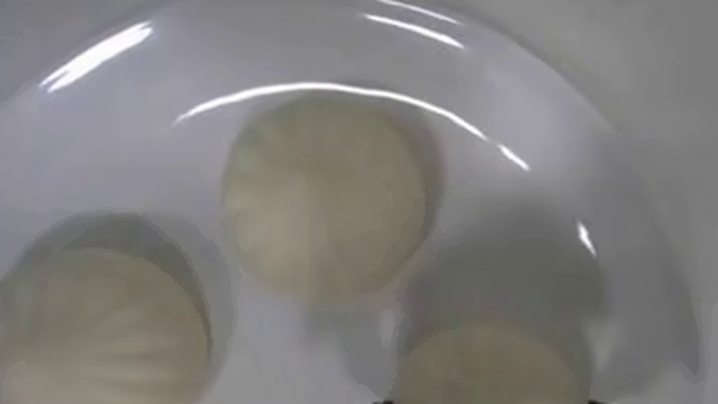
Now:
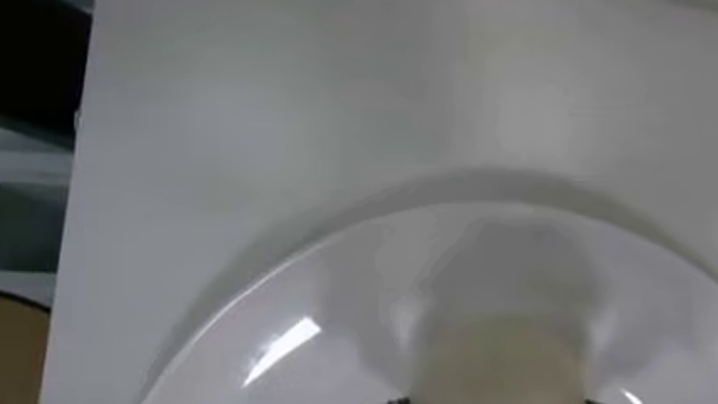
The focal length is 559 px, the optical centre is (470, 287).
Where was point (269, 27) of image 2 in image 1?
out of view
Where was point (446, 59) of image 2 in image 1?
out of view
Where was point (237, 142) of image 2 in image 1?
out of view
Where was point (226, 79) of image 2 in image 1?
out of view
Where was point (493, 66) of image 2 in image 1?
out of view
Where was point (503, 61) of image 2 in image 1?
out of view
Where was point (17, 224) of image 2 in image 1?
out of view
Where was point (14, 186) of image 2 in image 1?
out of view
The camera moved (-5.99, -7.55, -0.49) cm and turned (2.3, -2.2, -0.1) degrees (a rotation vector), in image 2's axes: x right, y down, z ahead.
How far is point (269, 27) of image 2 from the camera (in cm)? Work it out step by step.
Same point in image 1: out of view, so can't triangulate
Depth by eye ≈ 26.5 cm
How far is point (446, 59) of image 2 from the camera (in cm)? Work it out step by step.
Same point in image 1: out of view, so can't triangulate
Depth by eye ≈ 26.4 cm
